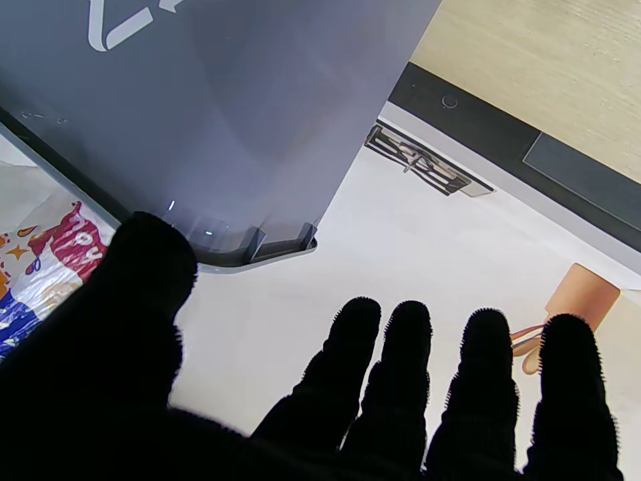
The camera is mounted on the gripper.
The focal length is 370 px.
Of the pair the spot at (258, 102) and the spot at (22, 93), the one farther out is the spot at (22, 93).
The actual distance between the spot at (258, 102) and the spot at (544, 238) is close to 48 centimeters.
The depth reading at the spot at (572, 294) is 49 centimeters.
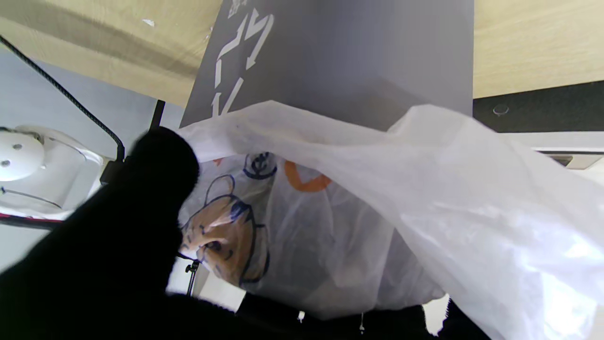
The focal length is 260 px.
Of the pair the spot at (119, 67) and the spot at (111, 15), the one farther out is the spot at (119, 67).
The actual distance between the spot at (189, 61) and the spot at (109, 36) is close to 12 centimeters.
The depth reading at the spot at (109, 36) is 40 centimeters.
